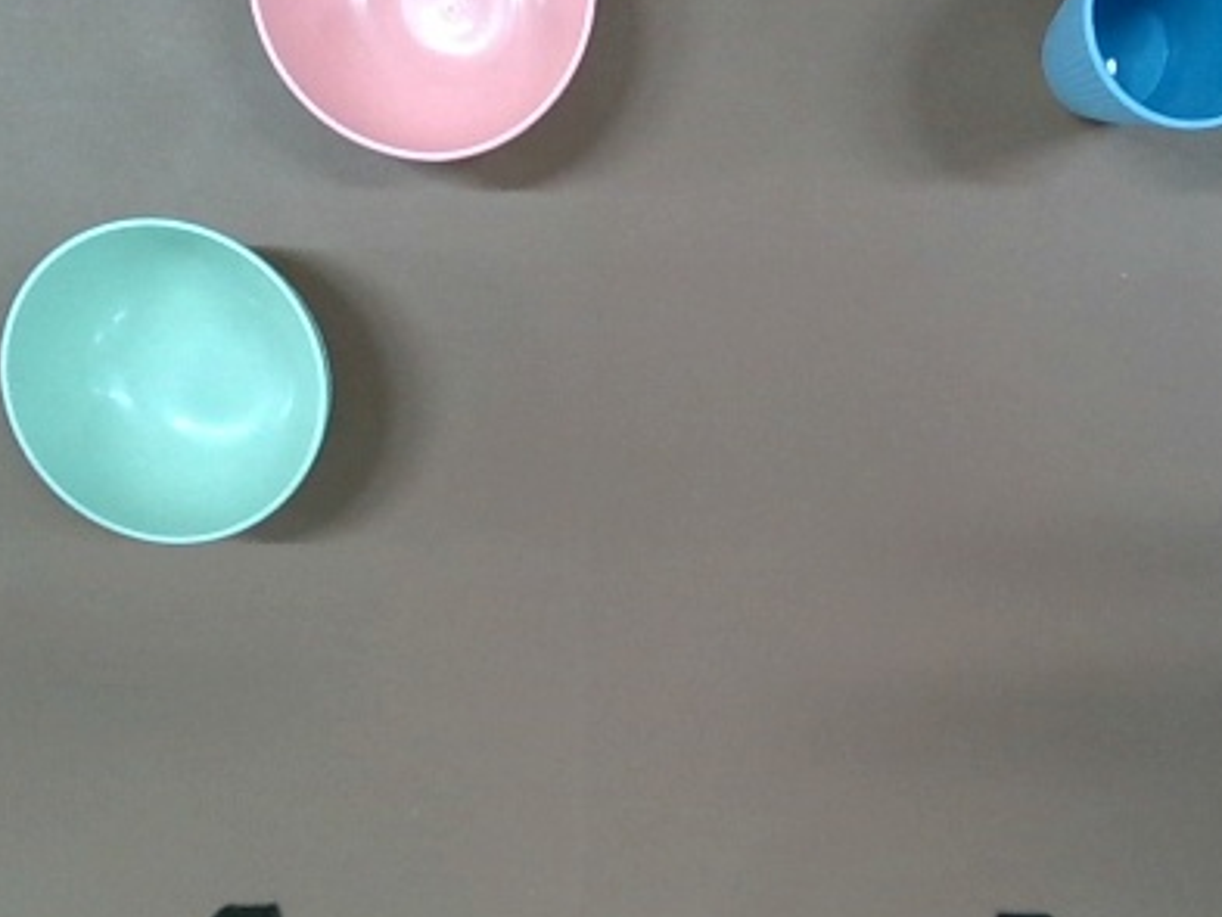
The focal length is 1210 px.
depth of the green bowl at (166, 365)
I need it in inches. 21.1
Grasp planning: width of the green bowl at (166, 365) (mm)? 133
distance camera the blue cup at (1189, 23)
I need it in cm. 50.1
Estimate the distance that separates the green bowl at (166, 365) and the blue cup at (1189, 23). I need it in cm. 46.8
